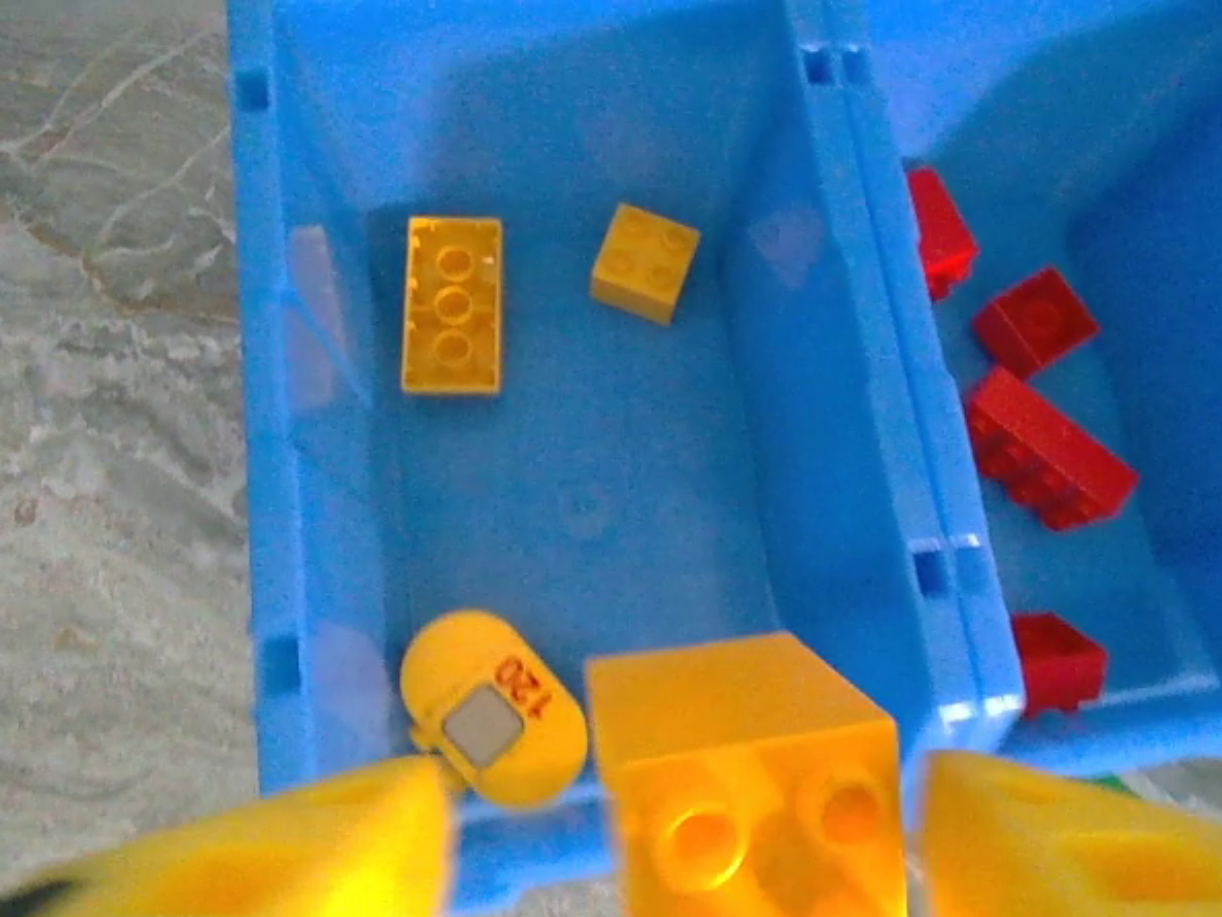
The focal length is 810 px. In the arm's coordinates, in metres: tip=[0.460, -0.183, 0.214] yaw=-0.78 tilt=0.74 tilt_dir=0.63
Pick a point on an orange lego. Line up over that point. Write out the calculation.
Orange lego: at (753, 806)
Where the gripper would land: (680, 800)
Error right in the picture ≈ 0.007 m
Error up in the picture ≈ 0.000 m
Picture right, in the arm's axes = (cos(yaw), sin(yaw)) = (cos(-0.78), sin(-0.78)) = (0.711, -0.703)
Picture up, in the arm's axes = (-sin(yaw), cos(yaw)) = (0.703, 0.711)
Move = error right × picture right + error up × picture up = 0.007 × (0.711, -0.703) + 0.000 × (0.703, 0.711) = (0.005, -0.005) m
New position = tip + move = (0.460, -0.183) + (0.005, -0.005) = (0.465, -0.188) m
Length of the move = √(0.005² + (-0.005)²) = 0.007 m
Lined up already (within 0.02 m)? 0.007 < 0.02, so yes
